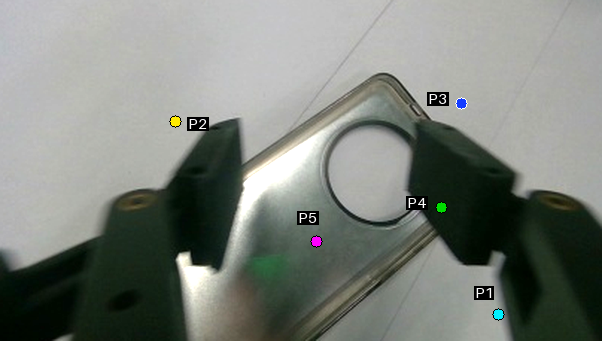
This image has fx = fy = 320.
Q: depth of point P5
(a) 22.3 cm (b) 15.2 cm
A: b
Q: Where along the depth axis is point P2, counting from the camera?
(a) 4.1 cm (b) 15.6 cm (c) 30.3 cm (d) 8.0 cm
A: b
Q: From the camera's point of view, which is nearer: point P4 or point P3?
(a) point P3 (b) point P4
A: b
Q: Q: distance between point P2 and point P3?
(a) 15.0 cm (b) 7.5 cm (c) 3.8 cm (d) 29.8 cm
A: a
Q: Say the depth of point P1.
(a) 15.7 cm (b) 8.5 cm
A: a
